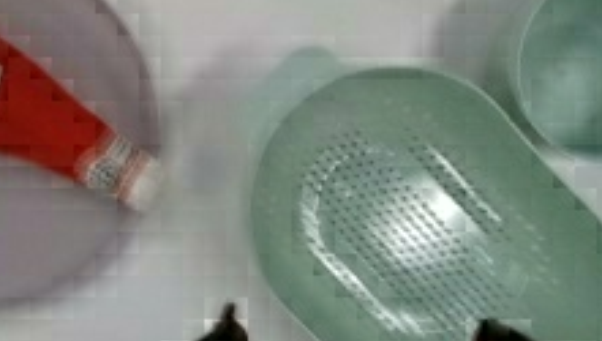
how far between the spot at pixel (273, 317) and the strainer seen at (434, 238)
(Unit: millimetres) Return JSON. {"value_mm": 120}
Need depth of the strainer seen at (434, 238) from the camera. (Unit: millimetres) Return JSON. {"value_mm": 549}
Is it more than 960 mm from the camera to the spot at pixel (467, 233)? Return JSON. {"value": false}
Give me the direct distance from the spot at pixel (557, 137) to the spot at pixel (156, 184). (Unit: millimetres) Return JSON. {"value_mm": 268}
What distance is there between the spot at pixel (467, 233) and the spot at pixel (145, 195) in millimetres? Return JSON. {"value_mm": 207}
